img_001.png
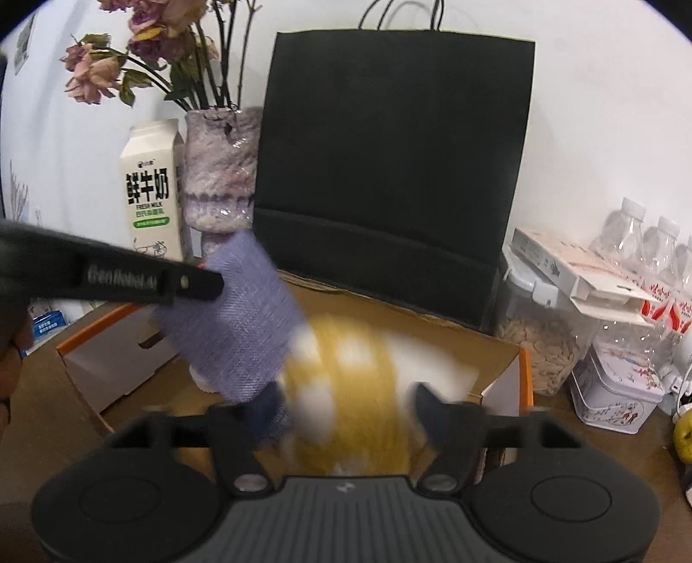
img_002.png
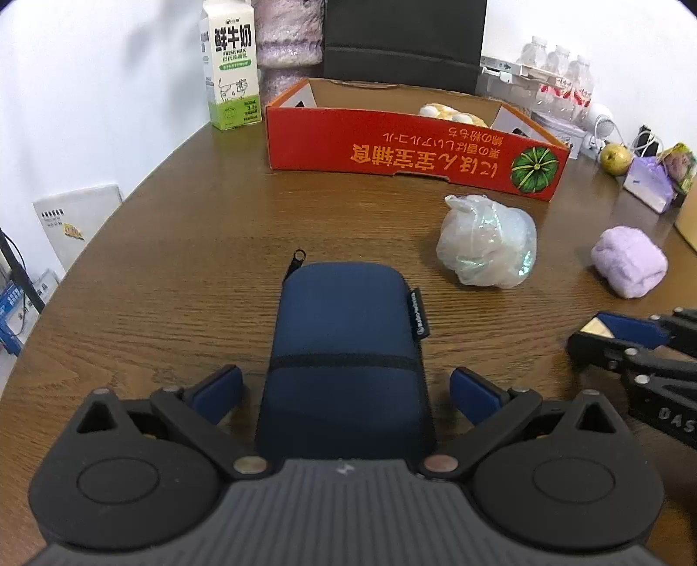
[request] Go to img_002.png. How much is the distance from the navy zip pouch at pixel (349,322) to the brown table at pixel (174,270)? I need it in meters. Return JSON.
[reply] {"value_m": 0.143}
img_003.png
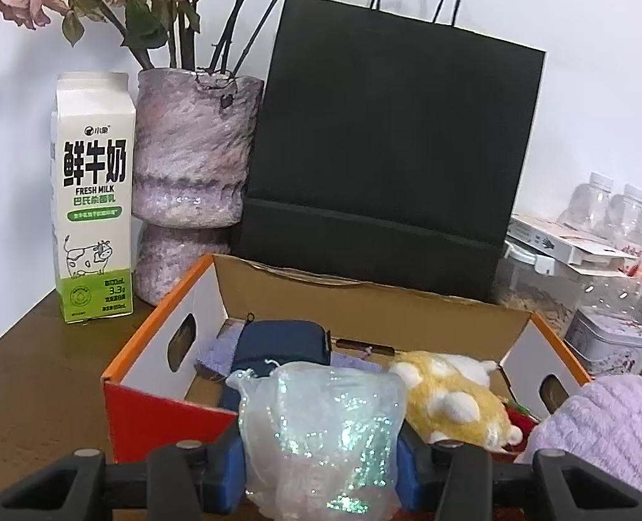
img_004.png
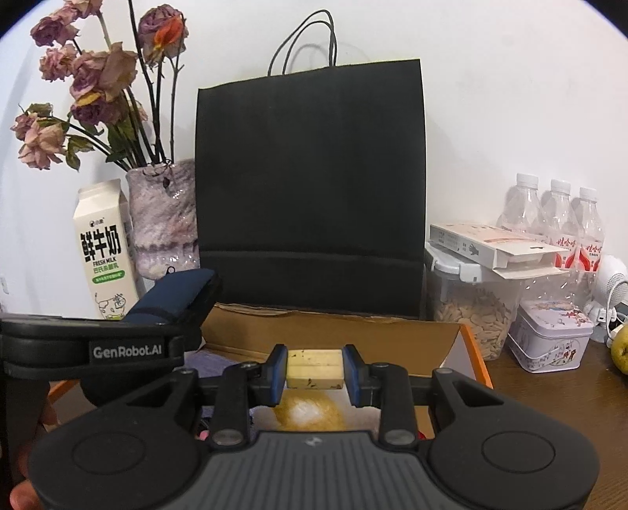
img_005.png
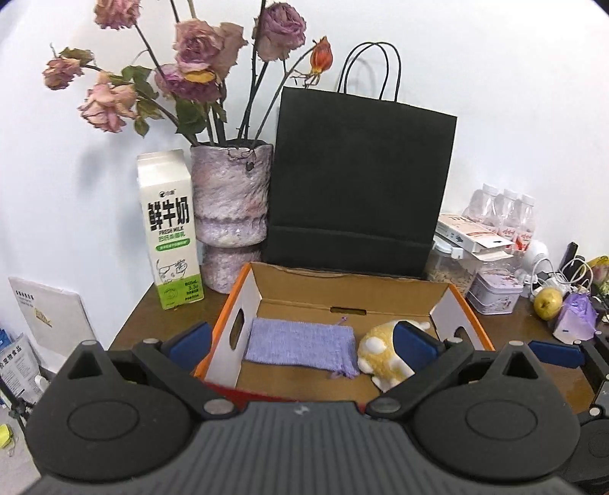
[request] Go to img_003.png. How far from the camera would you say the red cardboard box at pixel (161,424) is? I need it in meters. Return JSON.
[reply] {"value_m": 0.224}
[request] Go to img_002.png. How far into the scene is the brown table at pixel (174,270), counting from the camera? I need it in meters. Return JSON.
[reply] {"value_m": 0.211}
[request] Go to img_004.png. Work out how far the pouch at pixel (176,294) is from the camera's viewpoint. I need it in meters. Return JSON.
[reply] {"value_m": 0.195}
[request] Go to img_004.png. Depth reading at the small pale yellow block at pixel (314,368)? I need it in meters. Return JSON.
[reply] {"value_m": 0.130}
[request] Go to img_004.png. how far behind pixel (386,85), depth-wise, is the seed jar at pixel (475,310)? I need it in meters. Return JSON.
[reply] {"value_m": 0.065}
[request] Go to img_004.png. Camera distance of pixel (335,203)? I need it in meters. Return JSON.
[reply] {"value_m": 0.275}
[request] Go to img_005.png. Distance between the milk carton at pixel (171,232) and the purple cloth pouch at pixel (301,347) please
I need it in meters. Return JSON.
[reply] {"value_m": 0.232}
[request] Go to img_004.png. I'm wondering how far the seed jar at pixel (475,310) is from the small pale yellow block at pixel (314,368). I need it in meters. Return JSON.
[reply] {"value_m": 0.231}
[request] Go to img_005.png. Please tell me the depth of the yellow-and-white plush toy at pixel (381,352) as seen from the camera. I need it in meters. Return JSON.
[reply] {"value_m": 0.296}
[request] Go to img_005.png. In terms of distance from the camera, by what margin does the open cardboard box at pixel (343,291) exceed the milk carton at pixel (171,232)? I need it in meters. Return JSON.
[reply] {"value_m": 0.068}
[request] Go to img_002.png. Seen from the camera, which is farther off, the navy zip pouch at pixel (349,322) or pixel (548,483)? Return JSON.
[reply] {"value": "navy zip pouch at pixel (349,322)"}
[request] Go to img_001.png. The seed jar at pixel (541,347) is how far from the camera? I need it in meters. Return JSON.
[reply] {"value_m": 0.270}
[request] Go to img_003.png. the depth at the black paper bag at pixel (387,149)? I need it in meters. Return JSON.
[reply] {"value_m": 0.420}
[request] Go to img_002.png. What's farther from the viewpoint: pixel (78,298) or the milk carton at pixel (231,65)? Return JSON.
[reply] {"value": "milk carton at pixel (231,65)"}
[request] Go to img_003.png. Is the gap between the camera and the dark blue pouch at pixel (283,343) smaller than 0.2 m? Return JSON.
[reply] {"value": false}
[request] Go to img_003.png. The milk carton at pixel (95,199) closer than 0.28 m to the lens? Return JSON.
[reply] {"value": false}
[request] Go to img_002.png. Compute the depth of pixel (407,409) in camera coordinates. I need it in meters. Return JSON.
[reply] {"value_m": 0.121}
